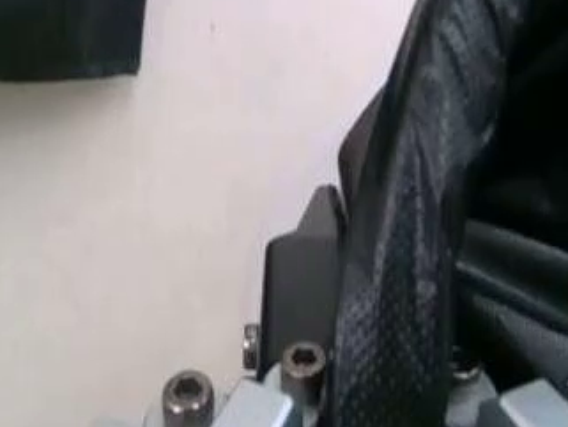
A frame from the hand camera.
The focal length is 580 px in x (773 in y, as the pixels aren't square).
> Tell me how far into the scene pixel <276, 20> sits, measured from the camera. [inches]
Around 24.7 in.
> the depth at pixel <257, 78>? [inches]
Approximately 25.0 in.
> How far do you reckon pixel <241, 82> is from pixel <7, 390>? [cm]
About 32.4 cm, straight-line.
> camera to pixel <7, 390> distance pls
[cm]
About 54.4 cm.
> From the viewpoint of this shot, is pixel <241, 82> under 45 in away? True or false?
true
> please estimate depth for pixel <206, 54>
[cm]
I'd estimate 57.9 cm.
